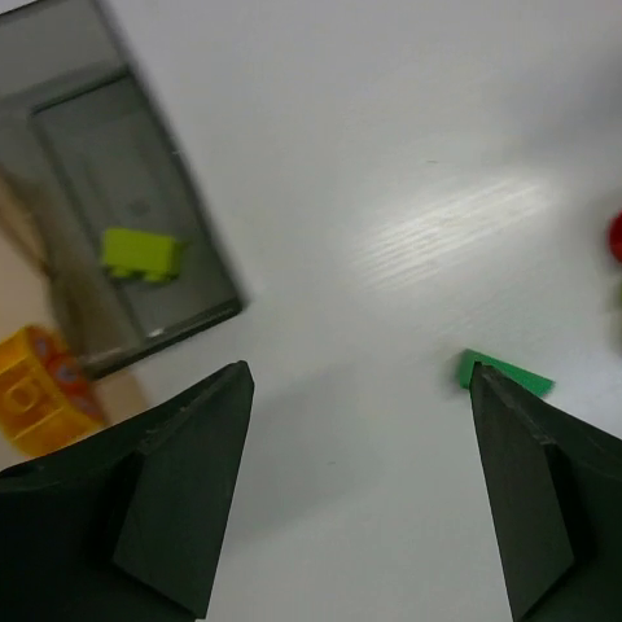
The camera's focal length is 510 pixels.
- Suppose the image is mirrored so that its left and right trade places. Is the smoky grey container at column 79, row 143 then on the left or right side?
A. right
B. left
- A
- If we cropped this photo down to only its right half, would the part of the smoky grey container at column 79, row 143 still be in it?
A. yes
B. no
- B
- From the camera's view, if the gripper moved a little rightward, would the space between it and the yellow-orange brick at column 20, row 389 get smaller or larger?
A. smaller
B. larger
- B
